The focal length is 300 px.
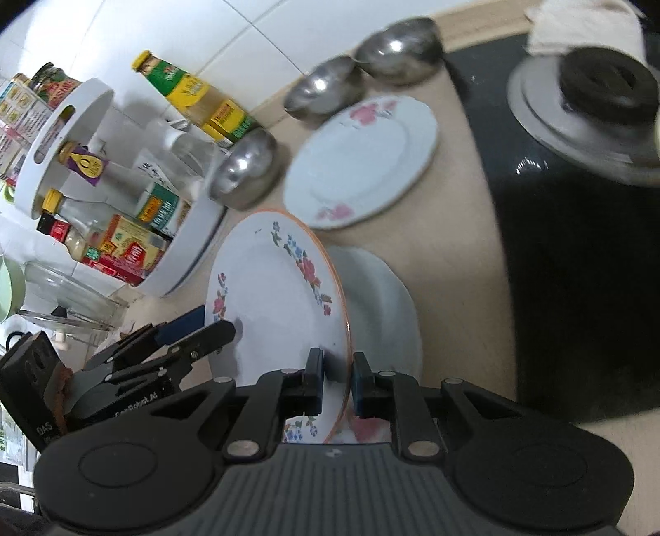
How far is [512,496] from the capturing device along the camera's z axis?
3.7 cm

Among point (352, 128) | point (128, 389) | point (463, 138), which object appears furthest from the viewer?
point (352, 128)

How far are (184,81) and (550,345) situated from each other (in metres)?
0.521

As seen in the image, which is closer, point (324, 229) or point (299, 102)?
point (324, 229)

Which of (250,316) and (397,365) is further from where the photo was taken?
(250,316)

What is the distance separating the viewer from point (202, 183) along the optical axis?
432mm

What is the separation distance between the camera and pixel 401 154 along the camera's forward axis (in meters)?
0.255

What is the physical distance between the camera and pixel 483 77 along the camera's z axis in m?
0.233

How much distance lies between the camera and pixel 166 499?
3.7 cm

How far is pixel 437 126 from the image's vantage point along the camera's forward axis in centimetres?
23.3

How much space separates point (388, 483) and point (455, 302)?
15.6 centimetres

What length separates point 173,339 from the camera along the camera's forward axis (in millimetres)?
258

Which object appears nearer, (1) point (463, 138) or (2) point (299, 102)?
(1) point (463, 138)

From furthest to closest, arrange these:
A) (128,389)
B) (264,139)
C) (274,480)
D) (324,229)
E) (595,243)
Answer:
(264,139)
(324,229)
(128,389)
(595,243)
(274,480)

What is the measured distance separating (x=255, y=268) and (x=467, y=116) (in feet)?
0.743

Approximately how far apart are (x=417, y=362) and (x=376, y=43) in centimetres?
37.3

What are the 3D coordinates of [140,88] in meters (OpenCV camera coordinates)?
(-0.353, -0.365, 0.400)

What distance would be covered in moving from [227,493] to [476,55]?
1.346ft

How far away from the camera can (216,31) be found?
1.055 feet

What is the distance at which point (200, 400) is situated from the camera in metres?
0.079

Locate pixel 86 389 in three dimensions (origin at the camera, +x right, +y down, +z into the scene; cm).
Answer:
(-18.6, 7.9, 16.8)

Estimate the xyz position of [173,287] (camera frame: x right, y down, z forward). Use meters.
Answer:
(-0.246, 0.004, 0.438)

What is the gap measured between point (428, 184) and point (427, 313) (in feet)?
0.360
